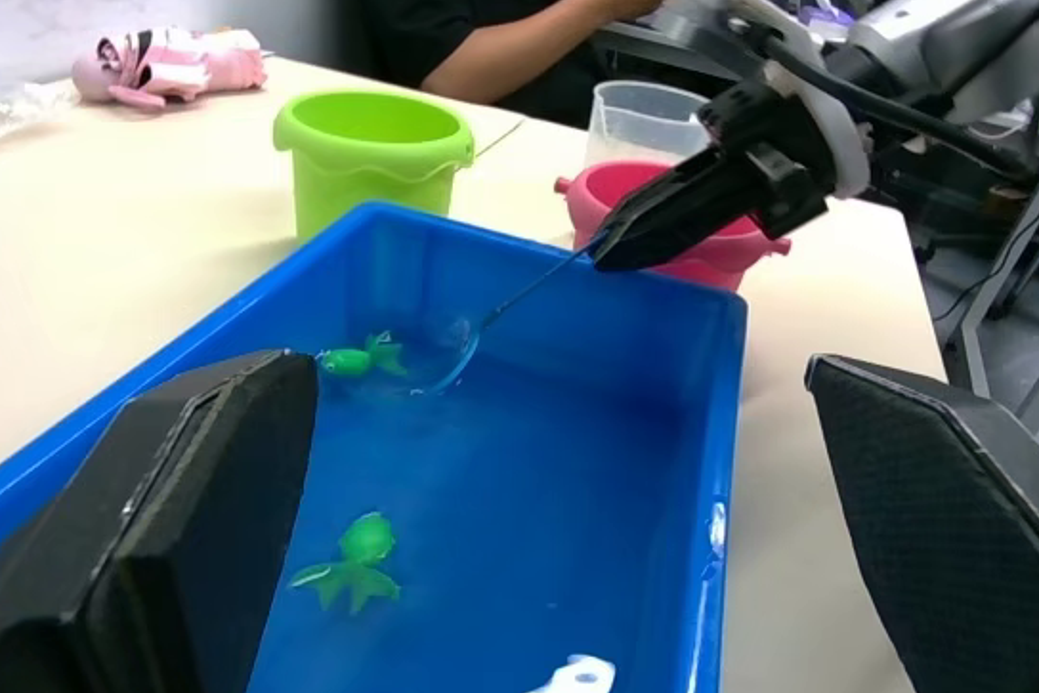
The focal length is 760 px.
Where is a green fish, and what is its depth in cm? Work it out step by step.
Location: (367, 541)
Opposite edges: (323, 606), (395, 542)
Apparent size = √((395 - 323)² + (606 - 542)²) = 96 px
Real size ≈ 3.3 cm
Depth = focal length × real size / apparent size = 760 × 3.3 / 96 = 26.1 cm
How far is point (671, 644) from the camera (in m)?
0.201
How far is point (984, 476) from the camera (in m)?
0.067
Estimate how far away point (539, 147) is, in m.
0.787
